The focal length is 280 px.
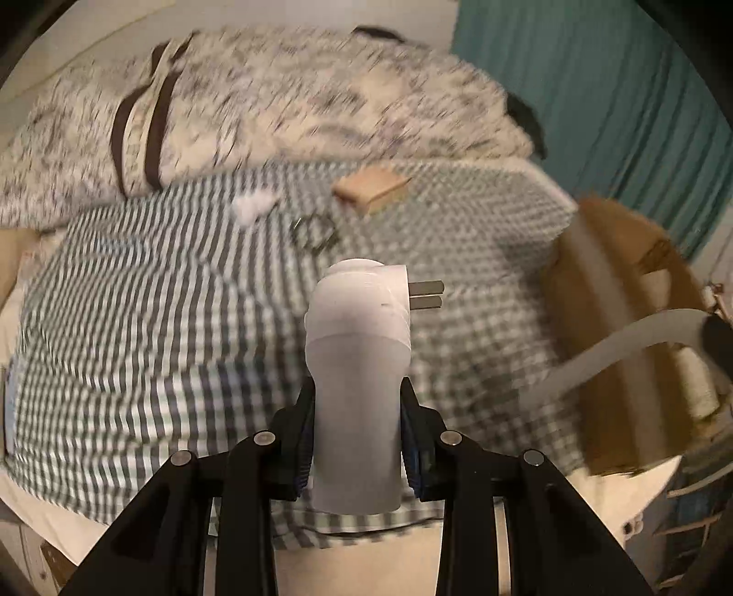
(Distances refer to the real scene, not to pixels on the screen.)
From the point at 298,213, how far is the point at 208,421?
0.955 feet

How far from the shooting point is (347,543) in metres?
0.150

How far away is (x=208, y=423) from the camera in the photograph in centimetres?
20.6

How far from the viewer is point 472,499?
5.2cm

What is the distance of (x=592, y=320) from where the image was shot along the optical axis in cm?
21.0

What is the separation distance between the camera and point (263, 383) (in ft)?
0.761

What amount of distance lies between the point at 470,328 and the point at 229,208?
14.50 inches

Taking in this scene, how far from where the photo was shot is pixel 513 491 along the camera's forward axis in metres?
0.059

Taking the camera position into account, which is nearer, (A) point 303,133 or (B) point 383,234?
(B) point 383,234

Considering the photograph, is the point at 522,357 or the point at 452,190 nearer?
the point at 522,357

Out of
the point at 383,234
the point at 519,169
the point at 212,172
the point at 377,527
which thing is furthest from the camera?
the point at 519,169

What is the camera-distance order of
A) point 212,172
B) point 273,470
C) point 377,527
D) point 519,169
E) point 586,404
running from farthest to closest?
1. point 519,169
2. point 212,172
3. point 586,404
4. point 377,527
5. point 273,470

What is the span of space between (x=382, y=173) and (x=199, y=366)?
37.6 centimetres

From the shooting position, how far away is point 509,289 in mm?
307

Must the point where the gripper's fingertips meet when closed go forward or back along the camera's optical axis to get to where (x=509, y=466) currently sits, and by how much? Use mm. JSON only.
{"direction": "back", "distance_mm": 66}

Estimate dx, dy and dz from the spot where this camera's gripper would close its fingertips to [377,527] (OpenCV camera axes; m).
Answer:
(0.015, 0.113, 0.025)

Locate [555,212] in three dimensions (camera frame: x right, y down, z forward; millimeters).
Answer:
(374, -192, 410)

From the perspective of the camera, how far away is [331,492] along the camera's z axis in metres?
0.088

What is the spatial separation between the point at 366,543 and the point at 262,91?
0.641m

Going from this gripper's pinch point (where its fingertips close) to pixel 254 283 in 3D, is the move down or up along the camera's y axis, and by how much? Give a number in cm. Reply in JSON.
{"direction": "up", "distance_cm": 6.9}

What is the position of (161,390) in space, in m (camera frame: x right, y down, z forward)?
(-0.181, 0.071, 0.211)

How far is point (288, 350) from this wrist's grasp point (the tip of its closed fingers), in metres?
0.135

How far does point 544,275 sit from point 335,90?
0.477 m

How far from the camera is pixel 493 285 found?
0.312m

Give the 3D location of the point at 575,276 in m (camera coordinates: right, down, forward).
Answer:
(0.234, -0.040, 0.233)

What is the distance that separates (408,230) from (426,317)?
14.4 centimetres
